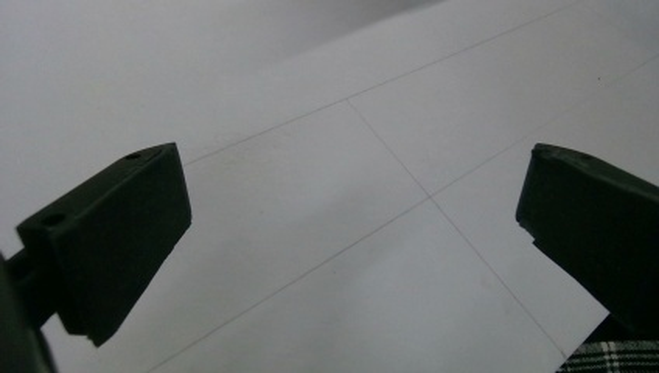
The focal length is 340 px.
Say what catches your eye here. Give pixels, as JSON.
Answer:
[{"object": "plaid sleeve", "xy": [614, 356]}]

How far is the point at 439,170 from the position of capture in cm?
22.3

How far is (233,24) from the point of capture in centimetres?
26.9

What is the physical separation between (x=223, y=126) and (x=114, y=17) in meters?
0.136

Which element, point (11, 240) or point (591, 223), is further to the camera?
point (11, 240)

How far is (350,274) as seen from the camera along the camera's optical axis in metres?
0.180

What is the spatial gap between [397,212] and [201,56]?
0.590 feet

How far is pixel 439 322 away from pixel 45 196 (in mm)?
218

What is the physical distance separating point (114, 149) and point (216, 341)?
128 millimetres

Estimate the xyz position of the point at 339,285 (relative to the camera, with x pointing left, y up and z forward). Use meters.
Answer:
(-0.005, -0.051, 0.176)

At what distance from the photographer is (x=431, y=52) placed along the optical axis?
282 millimetres

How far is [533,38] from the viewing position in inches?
12.21

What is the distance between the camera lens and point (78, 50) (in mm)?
234

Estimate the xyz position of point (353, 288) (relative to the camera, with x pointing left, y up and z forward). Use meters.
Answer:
(-0.013, -0.053, 0.177)

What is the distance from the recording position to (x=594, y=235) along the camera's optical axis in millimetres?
71

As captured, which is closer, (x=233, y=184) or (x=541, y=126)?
(x=233, y=184)

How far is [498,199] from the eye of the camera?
21.7cm

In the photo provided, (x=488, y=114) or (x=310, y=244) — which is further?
(x=488, y=114)
